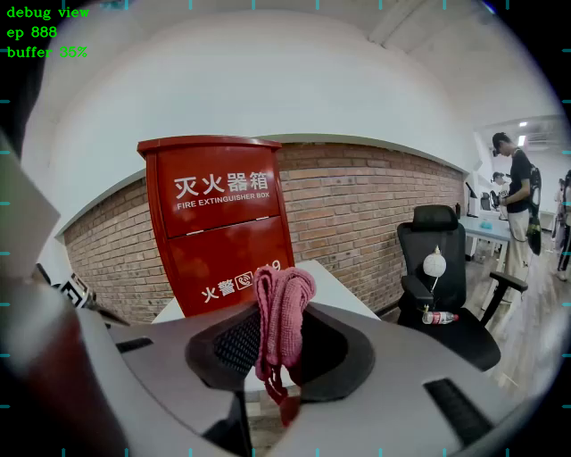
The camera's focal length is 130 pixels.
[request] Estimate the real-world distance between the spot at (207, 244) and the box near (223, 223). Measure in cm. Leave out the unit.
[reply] 6.0
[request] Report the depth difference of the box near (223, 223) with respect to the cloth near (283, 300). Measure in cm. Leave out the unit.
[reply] 20.8
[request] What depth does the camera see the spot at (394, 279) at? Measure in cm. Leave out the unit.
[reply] 97.6
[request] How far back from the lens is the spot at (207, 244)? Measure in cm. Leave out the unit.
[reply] 27.4
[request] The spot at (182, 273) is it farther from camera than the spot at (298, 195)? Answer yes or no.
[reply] no
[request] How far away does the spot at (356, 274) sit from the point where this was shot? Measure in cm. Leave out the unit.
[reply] 88.7
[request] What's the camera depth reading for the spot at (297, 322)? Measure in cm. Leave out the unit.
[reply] 7.8
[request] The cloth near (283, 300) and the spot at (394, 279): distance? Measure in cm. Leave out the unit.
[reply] 139.3
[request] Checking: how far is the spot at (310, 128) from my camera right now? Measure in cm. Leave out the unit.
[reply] 55.9
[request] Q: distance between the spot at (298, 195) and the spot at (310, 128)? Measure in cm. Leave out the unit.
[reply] 35.5
